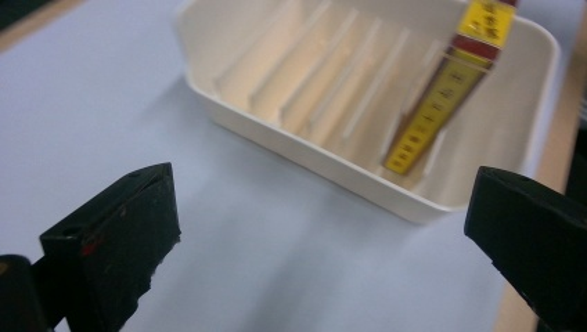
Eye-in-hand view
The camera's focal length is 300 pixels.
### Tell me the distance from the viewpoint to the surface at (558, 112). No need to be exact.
30 centimetres

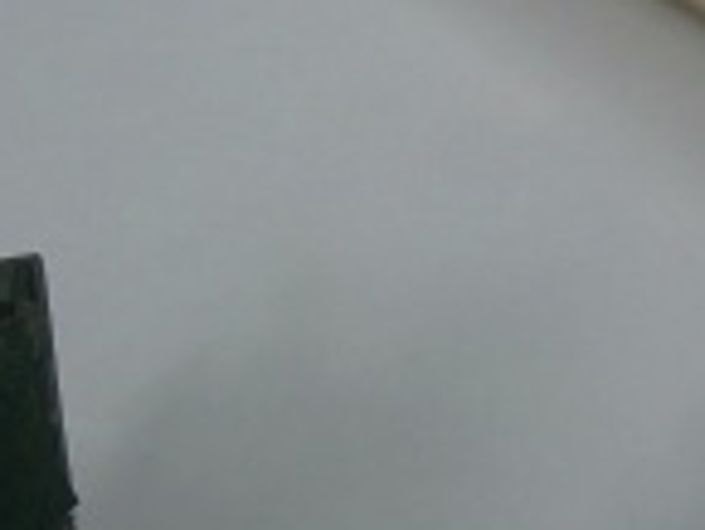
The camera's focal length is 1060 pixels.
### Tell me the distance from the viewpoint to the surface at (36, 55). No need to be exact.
24 centimetres

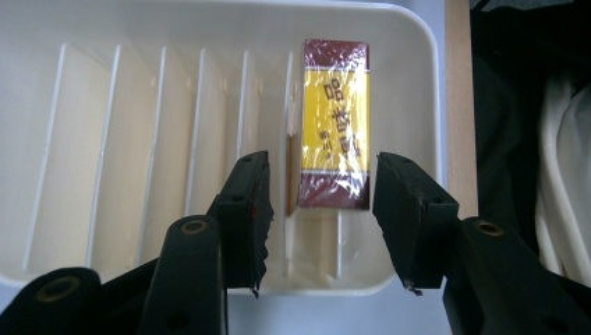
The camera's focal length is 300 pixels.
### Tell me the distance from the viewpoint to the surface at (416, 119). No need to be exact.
16 centimetres

